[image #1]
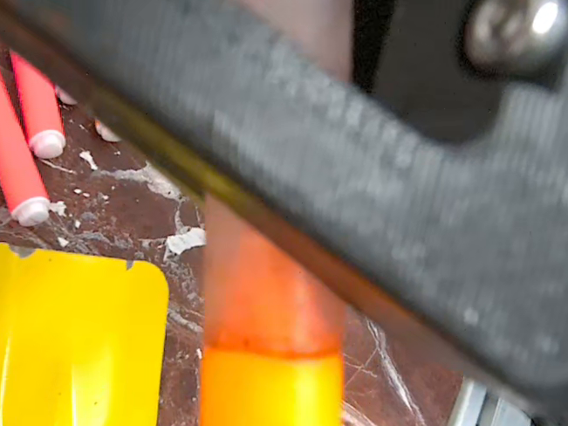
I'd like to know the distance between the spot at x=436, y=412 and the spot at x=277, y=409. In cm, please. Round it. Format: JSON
{"answer_cm": 26}
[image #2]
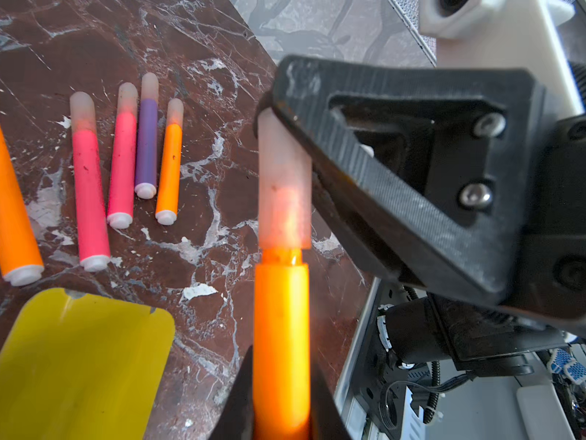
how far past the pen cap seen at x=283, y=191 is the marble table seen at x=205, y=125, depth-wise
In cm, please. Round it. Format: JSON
{"answer_cm": 22}
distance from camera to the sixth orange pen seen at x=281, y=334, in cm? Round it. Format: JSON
{"answer_cm": 6}
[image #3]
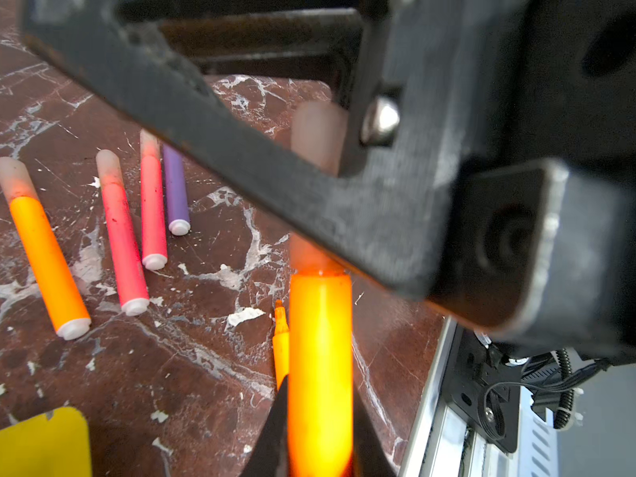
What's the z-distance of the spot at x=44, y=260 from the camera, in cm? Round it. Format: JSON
{"answer_cm": 17}
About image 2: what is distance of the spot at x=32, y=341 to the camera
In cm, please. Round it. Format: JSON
{"answer_cm": 11}
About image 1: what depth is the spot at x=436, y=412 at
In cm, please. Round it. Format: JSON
{"answer_cm": 30}
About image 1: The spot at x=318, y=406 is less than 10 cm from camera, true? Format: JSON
{"answer": true}
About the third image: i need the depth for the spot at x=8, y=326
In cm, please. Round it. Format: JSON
{"answer_cm": 16}
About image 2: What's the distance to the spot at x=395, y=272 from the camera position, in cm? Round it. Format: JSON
{"answer_cm": 10}
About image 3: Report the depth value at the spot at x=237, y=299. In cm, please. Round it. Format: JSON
{"answer_cm": 21}
